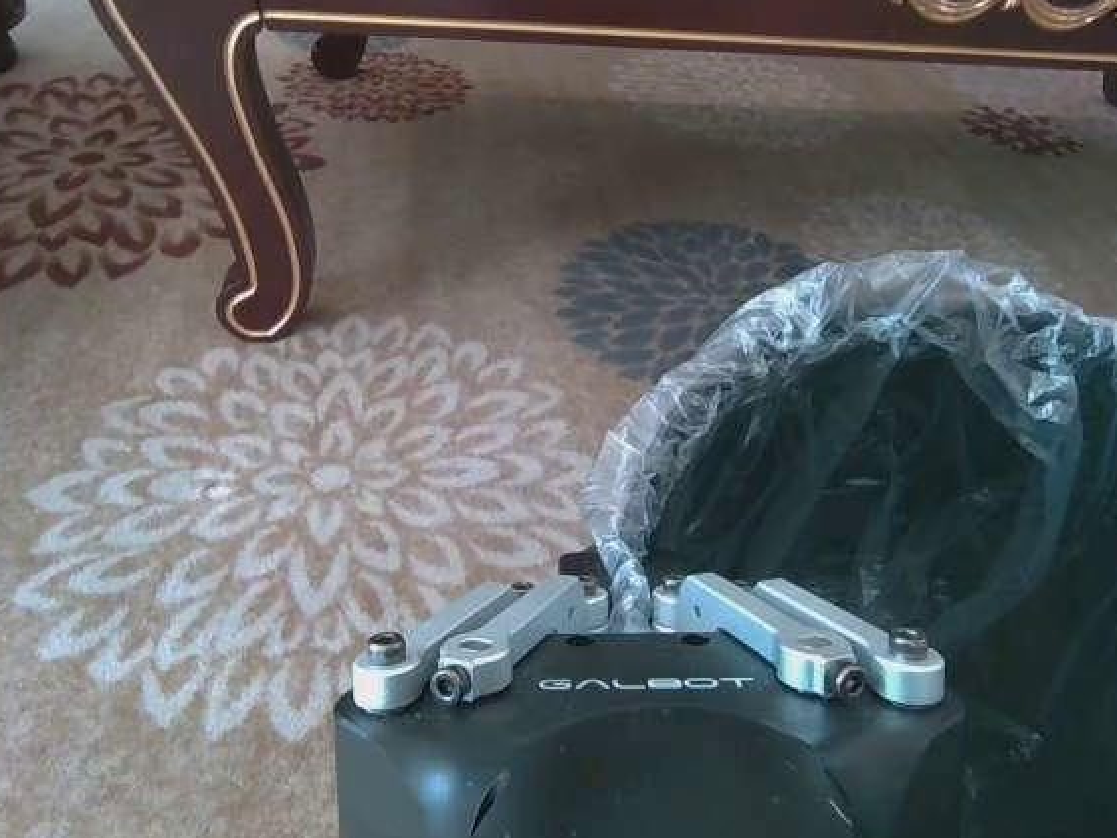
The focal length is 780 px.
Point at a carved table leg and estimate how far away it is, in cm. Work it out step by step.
Pixel: (335, 50)
Edges: (311, 56), (363, 56)
Size in pixels = 363 - 311 = 52 px
True size ~ 8.3 cm
Depth = focal length * true size / size in pixels = 780 * 8.3 / 52 = 124.5 cm
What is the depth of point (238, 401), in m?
0.718
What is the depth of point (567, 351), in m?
0.814
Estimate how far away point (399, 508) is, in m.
0.644
